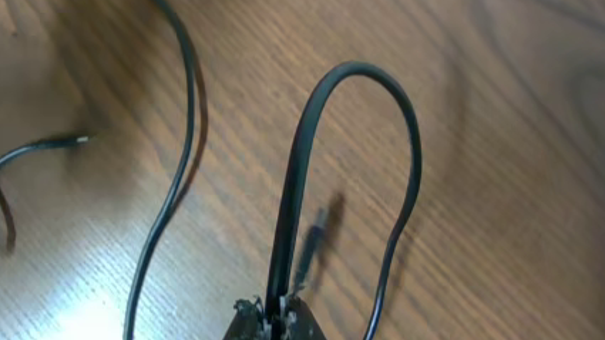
Tell me the distance from the viewpoint to the spot at (97, 272). 288 millimeters
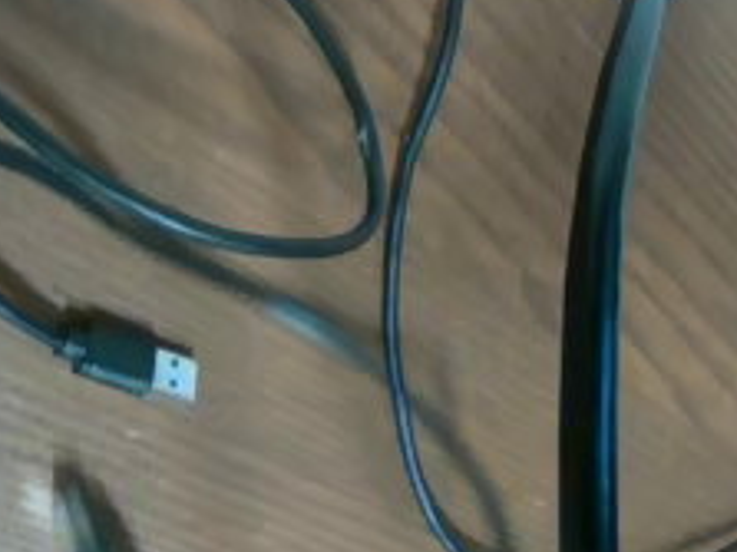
Tell me the distance from the viewpoint to the spot at (325, 322). 313 millimeters
